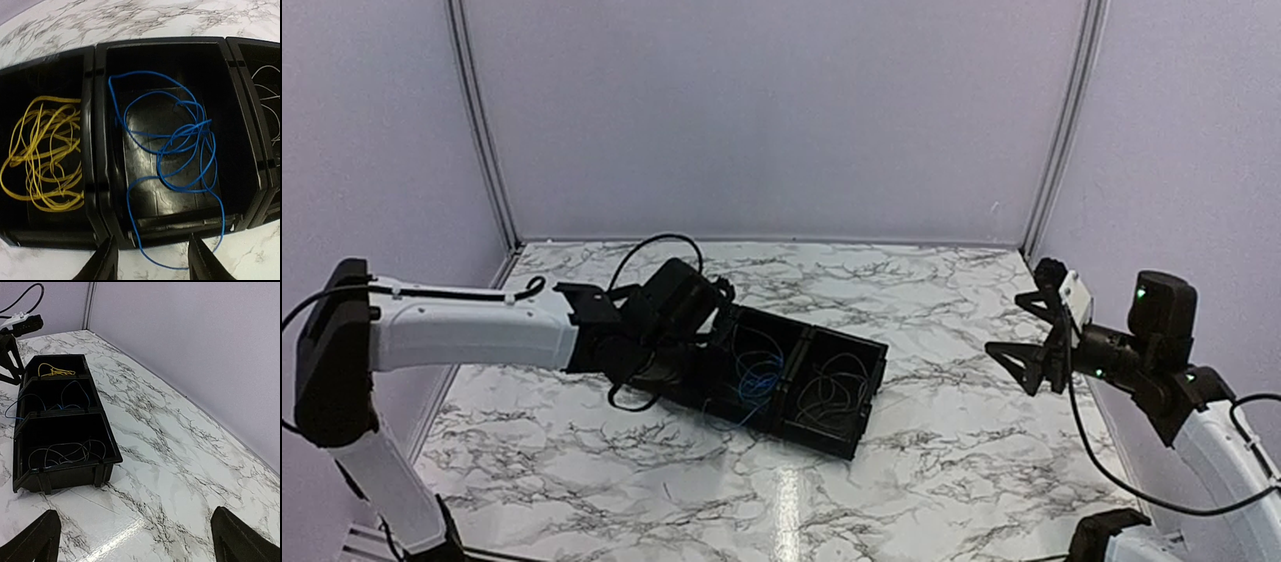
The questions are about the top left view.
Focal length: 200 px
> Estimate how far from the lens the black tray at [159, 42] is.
0.16 m
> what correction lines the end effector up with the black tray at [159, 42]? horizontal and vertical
right by 0.01 m, up by 0.10 m
